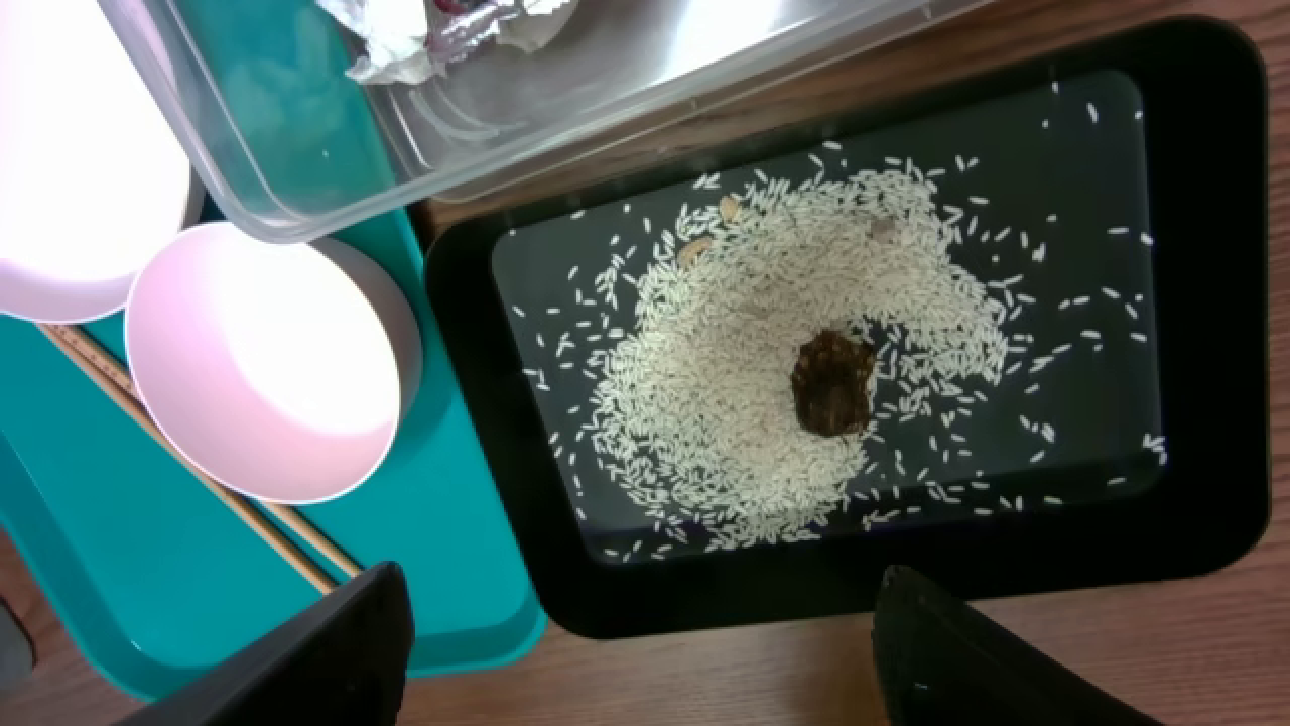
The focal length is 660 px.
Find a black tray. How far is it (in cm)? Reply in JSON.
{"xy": [1176, 531], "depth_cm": 24.9}
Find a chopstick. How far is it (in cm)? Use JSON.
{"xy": [91, 359], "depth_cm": 32.4}
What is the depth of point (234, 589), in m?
0.368
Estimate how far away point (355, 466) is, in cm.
27.9
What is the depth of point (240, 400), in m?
0.298
